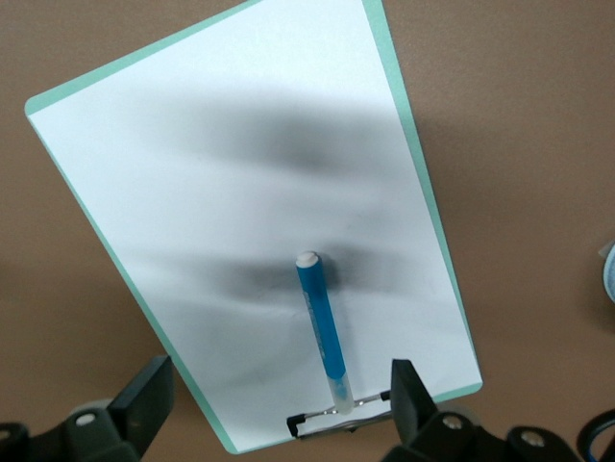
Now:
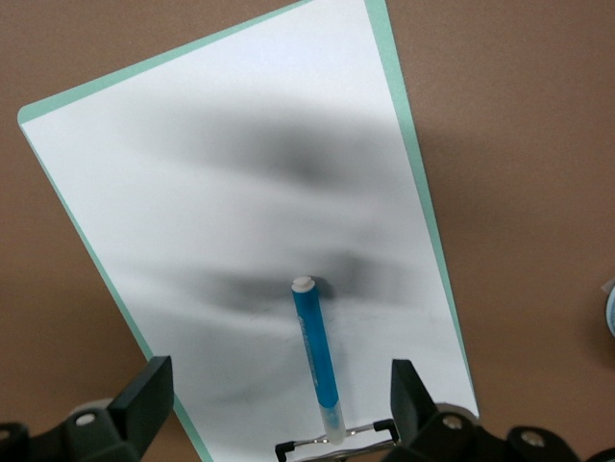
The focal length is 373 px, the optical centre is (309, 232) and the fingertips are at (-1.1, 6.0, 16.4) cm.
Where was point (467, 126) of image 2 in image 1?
[467, 116]
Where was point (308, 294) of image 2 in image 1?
[312, 268]
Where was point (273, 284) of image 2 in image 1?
[280, 268]
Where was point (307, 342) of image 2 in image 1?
[312, 316]
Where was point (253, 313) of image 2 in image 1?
[262, 296]
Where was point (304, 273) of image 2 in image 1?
[307, 250]
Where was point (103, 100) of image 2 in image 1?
[106, 89]
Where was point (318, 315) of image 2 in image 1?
[322, 290]
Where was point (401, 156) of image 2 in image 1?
[401, 145]
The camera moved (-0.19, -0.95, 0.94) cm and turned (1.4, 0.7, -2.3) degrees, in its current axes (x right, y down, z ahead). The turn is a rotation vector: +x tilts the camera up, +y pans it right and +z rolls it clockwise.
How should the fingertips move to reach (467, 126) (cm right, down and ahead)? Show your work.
Same point in image 1: (467, 116)
Lens distortion: small
With the camera's turn undone = (467, 116) rotated by (-1.4, -0.7, 2.3) degrees = (465, 133)
Disparity in y = 133 - 126 = 7 px, too small to triangulate
Depth ≈ 21.6 cm
Right of the camera = (x - centre x) × depth / focal length = (467 - 309) × 21.6 / 373 = 9.1 cm
Down from the camera = (y - centre y) × depth / focal length = (126 - 232) × 21.6 / 373 = -6.1 cm
Offset = (right, down, depth) - fingertips = (9.1, -6.1, 21.6) - (-1.1, 6.0, 16.4) = (10.2, -12.1, 5.2) cm
Between the fingers? no
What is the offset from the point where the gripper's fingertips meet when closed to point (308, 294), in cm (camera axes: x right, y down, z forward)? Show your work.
Same point in image 1: (312, 268)
Lens distortion: small
With the camera's turn undone = (312, 268) rotated by (-1.4, -0.7, 2.3) degrees = (306, 277)
Disparity in y = 277 - 294 = -17 px
Pixels from centre = 277 - 232 = 45 px
Depth = (focal length × move down - pixels from centre × move ahead) / disparity = (373 × (-0.95) - 45 × 0.94) / (-17) = (-354.35 - 42.3) / (-17) = -396.65 / (-17) = 23.3 cm
Right of the camera = (x - centre x) × depth / focal length = (308 - 309) × 23.3 / 373 = -0.1 cm
Down from the camera = (y - centre y) × depth / focal length = (294 - 232) × 23.3 / 373 = 3.9 cm
Offset = (right, down, depth) - fingertips = (-0.1, 3.9, 23.3) - (-1.1, 6.0, 16.4) = (1.0, -2.1, 6.9) cm
Between the fingers? no
